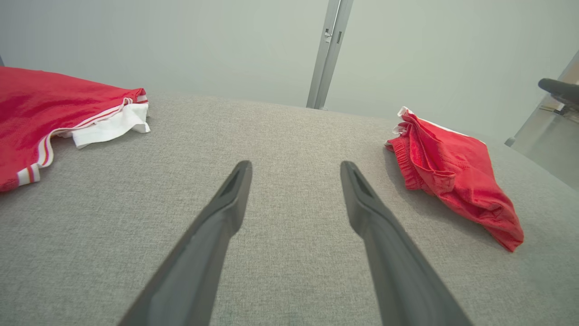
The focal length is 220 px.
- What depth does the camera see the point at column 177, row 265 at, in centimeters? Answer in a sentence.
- The point at column 177, row 265 is at a depth of 6.1 cm.
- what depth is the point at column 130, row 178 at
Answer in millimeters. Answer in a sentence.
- The point at column 130, row 178 has a depth from the camera of 218 mm.
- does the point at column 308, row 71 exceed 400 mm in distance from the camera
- yes
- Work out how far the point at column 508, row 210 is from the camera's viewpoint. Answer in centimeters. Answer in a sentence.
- The point at column 508, row 210 is at a depth of 21.7 cm.
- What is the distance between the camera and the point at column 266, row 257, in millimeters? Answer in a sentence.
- The point at column 266, row 257 lies at roughly 182 mm from the camera.
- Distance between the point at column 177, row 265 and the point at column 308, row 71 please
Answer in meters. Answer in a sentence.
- Measured in 3D, the distance from the point at column 177, row 265 to the point at column 308, row 71 is 0.783 m.
